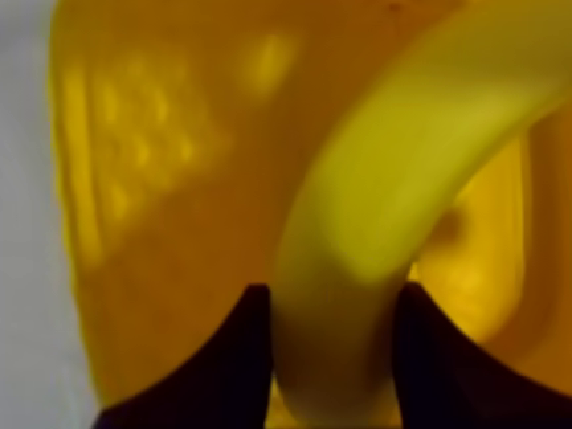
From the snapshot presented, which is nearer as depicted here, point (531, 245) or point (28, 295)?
point (531, 245)

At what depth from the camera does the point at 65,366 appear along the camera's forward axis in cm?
30.2

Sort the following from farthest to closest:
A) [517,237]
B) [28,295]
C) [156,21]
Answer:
[28,295] > [517,237] > [156,21]

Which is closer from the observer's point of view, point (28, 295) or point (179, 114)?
point (179, 114)

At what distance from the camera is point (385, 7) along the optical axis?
20.9 cm

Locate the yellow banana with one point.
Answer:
(437,178)

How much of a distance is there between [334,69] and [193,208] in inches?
3.33

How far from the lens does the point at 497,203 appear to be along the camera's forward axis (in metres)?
0.208

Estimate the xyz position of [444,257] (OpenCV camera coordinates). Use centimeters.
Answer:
(6.7, 1.9, 21.1)

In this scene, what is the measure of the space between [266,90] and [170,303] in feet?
0.317

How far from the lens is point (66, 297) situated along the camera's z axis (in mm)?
293

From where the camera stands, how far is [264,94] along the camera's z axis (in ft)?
0.702

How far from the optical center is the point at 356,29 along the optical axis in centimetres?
21.3

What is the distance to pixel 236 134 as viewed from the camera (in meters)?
0.212

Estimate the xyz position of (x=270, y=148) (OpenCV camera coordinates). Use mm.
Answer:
(-7, -28, 217)

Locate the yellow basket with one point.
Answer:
(172, 151)

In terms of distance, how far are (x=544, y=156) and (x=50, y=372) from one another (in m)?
0.319

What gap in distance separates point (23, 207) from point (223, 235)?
16.5 centimetres

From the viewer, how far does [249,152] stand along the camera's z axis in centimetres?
21.5
